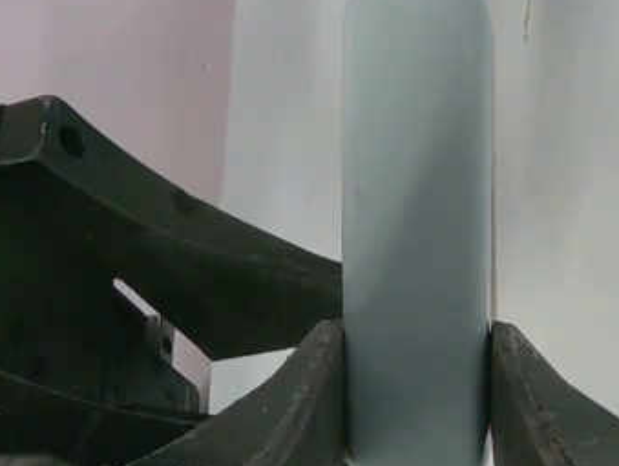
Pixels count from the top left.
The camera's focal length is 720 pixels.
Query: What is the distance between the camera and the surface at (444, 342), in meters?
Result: Estimated at 0.134 m.
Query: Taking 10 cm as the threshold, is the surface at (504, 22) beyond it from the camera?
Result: yes
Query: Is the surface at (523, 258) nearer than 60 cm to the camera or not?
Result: yes
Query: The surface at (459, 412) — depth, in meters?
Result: The depth is 0.134 m.
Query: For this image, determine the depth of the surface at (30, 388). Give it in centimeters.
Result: Close to 14.4 cm.
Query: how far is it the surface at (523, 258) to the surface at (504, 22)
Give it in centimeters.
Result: About 10.2 cm.
